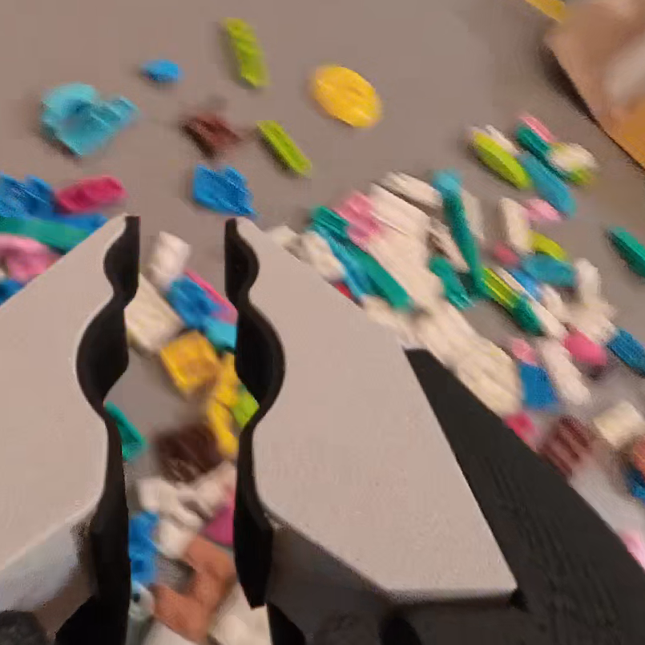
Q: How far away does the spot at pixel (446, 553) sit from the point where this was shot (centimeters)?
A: 7.3
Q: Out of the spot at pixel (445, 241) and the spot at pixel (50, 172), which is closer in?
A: spot at pixel (50, 172)
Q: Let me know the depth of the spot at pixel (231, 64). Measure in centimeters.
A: 26.9
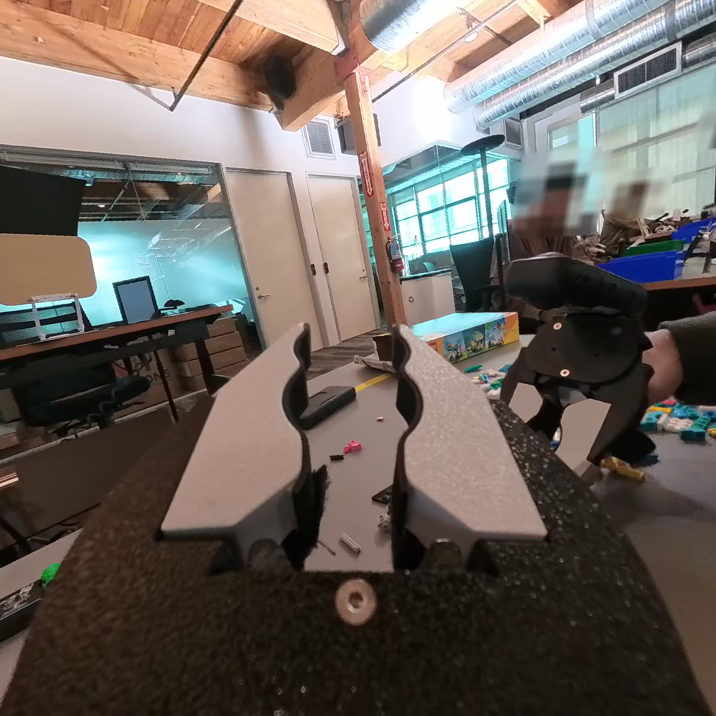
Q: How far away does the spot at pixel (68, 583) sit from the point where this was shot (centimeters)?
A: 5.4
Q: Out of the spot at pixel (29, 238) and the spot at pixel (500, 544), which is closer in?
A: spot at pixel (500, 544)
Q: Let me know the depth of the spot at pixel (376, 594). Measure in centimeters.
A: 5.1
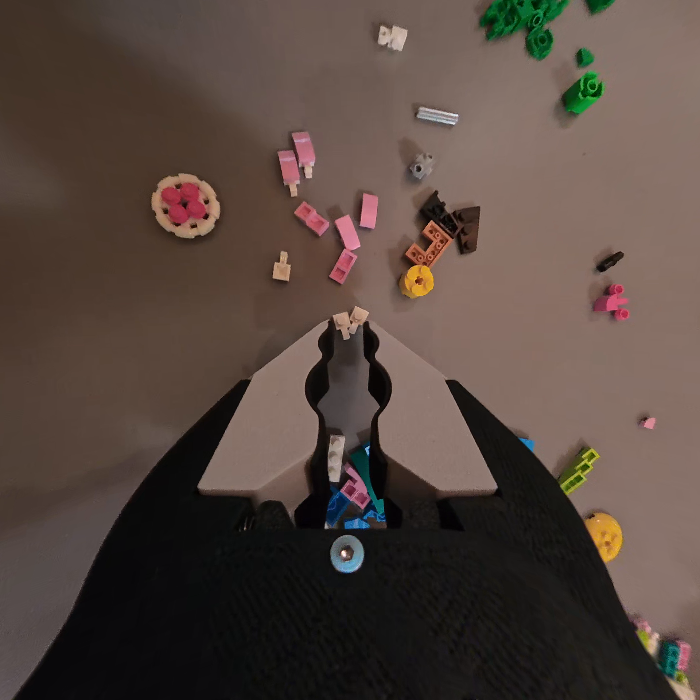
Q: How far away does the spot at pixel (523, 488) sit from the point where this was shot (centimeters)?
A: 6.4
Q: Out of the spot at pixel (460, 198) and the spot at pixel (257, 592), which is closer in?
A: spot at pixel (257, 592)
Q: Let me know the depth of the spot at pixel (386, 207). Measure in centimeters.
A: 16.0
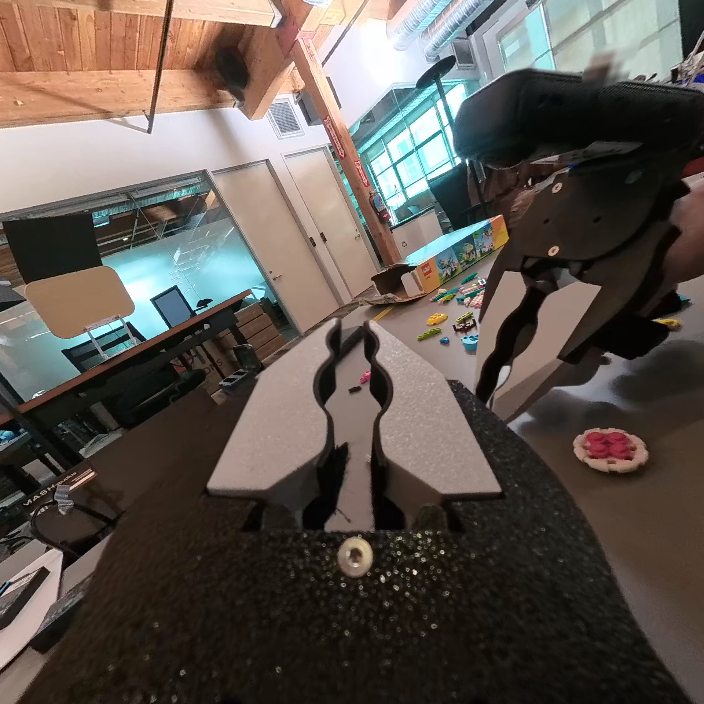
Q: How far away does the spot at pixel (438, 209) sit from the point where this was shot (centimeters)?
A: 484.4
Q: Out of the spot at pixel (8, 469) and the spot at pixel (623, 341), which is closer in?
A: spot at pixel (623, 341)
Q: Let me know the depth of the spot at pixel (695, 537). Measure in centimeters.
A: 11.2
